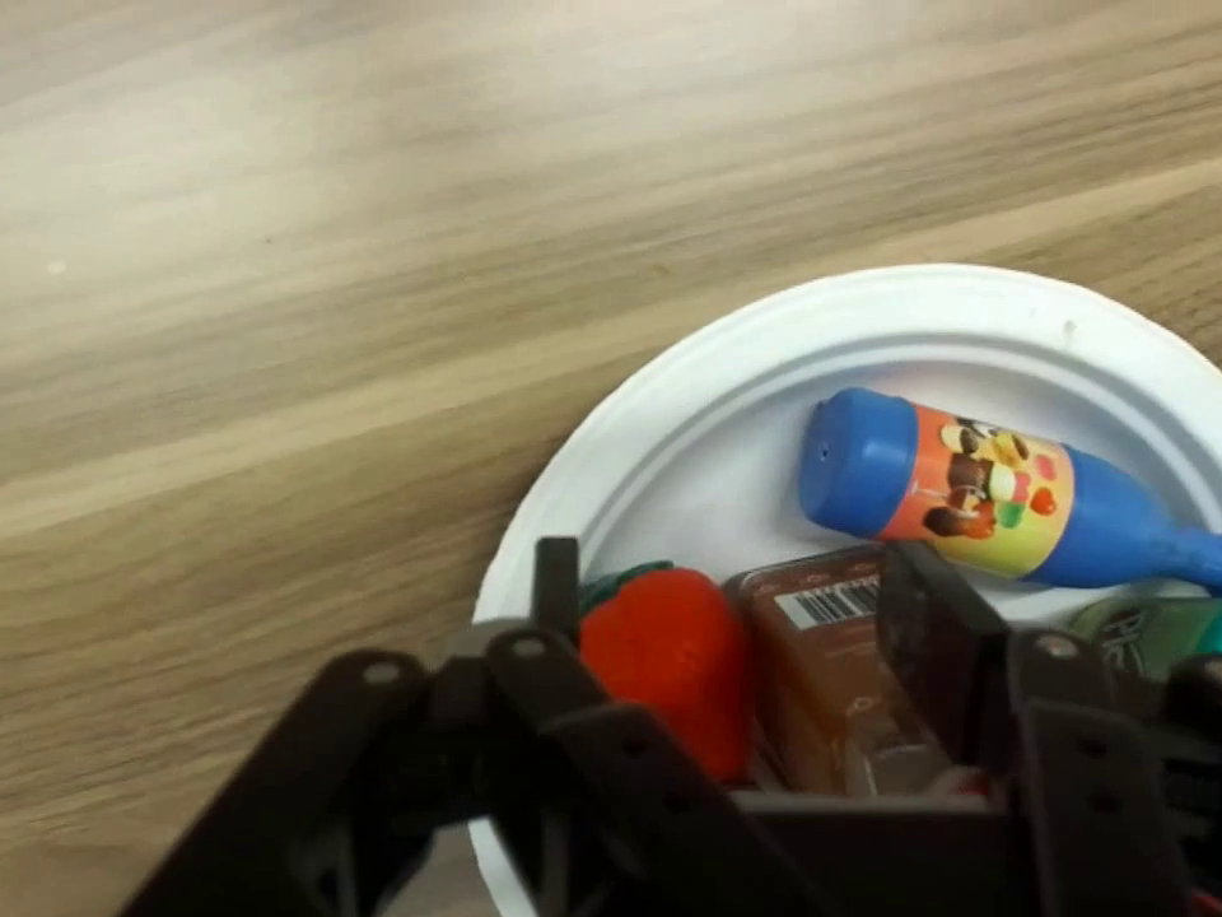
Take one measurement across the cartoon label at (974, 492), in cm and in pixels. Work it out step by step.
Actual size: about 3.5 cm
Edge pixels: (912, 475), (1067, 519)
Size in pixels = sqrt((1067 - 912)^2 + (519 - 475)^2) = 161 px
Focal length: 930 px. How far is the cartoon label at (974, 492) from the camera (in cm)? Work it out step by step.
Distance = focal length * actual size / size in pixels = 930 * 3.5 / 161 = 20.2 cm
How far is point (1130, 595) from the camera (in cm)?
22.5
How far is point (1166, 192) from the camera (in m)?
0.229
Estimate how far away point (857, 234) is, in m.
0.225
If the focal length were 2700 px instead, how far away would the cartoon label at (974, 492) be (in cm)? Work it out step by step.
Distance = focal length * actual size / size in pixels = 2700 * 3.5 / 161 = 58.7 cm
